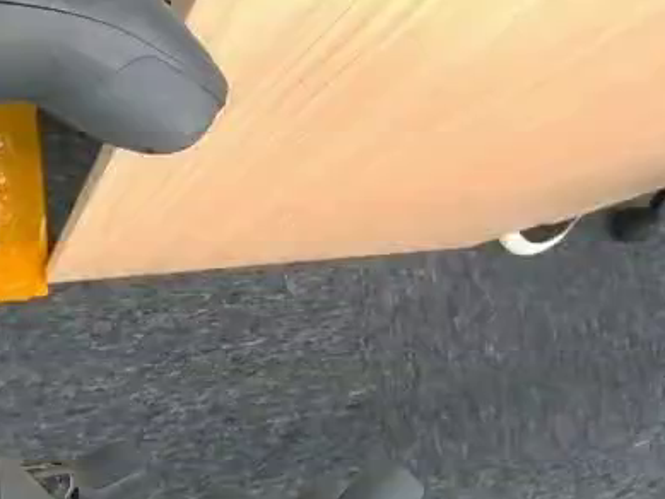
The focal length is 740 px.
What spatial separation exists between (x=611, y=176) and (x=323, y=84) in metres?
0.41

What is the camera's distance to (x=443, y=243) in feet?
3.08

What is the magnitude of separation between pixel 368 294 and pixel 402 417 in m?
0.16

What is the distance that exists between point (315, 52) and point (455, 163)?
0.25m

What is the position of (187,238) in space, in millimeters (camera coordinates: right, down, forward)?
(-133, -10, 666)

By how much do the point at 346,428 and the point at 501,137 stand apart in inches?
19.56

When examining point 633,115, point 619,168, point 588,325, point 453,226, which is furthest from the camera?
point 588,325

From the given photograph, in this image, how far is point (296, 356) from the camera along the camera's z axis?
34.88 inches

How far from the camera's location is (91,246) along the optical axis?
634 mm

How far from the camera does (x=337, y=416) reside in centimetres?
89.5

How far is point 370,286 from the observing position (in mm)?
947

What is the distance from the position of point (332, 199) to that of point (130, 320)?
1.088 ft

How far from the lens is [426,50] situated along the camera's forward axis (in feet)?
1.11

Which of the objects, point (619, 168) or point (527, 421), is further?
point (527, 421)

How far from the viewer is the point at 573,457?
1038 mm

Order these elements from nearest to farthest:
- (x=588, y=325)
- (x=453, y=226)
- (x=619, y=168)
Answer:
(x=619, y=168), (x=453, y=226), (x=588, y=325)

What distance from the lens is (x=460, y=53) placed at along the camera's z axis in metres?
0.35

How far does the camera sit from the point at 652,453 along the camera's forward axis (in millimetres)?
1101

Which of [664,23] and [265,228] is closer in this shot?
[664,23]

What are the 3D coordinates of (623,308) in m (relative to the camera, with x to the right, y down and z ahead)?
(0.412, 0.088, 1.129)

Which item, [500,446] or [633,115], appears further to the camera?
[500,446]

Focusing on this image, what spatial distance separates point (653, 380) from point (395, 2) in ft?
3.24

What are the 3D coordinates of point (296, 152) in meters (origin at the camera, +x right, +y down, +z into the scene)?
(-0.023, -0.058, 0.459)
